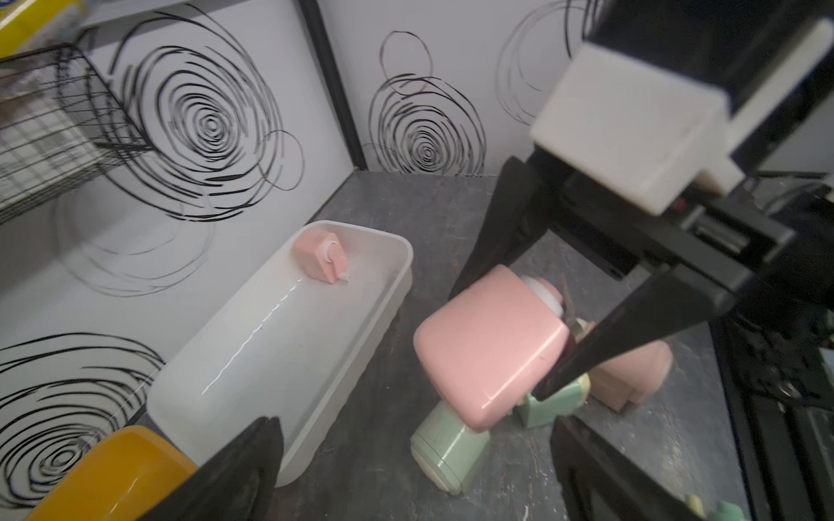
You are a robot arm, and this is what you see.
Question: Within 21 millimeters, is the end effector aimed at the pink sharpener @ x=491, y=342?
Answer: No

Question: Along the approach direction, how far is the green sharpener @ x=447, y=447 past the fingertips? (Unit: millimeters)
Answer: 94 millimeters

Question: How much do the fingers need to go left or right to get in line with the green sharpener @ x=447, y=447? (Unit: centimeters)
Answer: 2.9 centimeters right

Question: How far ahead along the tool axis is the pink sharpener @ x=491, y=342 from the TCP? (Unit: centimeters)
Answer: 4.1 centimeters

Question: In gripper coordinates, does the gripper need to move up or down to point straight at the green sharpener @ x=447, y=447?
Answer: Down

